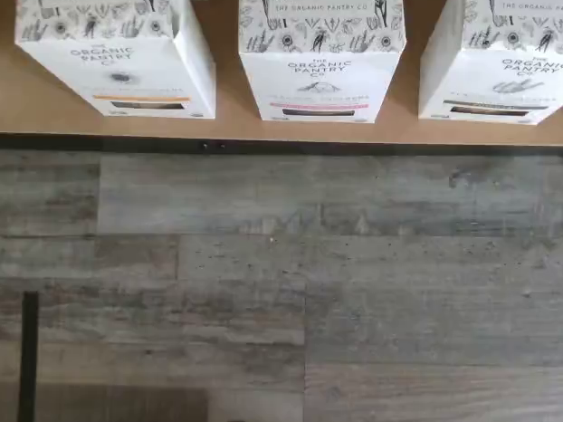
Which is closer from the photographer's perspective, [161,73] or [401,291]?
[161,73]

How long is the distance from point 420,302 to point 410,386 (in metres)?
0.093

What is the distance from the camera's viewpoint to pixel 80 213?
0.651 m

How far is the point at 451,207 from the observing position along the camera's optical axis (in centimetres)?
62.8

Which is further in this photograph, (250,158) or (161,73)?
(250,158)

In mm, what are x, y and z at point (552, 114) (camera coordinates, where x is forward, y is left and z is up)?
(564, -280, 99)

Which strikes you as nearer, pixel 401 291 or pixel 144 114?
pixel 144 114

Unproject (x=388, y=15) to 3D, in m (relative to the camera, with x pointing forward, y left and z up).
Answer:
(0.394, -0.077, 0.139)

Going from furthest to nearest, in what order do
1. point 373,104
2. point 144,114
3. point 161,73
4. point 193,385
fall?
1. point 193,385
2. point 144,114
3. point 373,104
4. point 161,73

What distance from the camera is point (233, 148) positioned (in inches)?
24.62

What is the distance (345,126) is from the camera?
575 millimetres

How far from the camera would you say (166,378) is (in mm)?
618

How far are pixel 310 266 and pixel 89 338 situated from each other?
266mm

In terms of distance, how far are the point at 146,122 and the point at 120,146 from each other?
3.23 inches

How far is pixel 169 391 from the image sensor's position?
2.019 ft

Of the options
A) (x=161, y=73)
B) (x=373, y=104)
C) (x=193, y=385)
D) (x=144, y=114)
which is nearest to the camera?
(x=161, y=73)

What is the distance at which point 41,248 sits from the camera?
0.648 metres

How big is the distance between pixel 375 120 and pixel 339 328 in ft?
0.764

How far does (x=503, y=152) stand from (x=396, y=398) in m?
0.303

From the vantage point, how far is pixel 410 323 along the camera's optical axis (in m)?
0.610

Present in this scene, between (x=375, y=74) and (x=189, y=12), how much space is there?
0.510 ft

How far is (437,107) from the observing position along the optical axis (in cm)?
53.0

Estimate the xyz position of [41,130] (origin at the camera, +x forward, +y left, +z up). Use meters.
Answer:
(0.589, 0.255, 0.085)
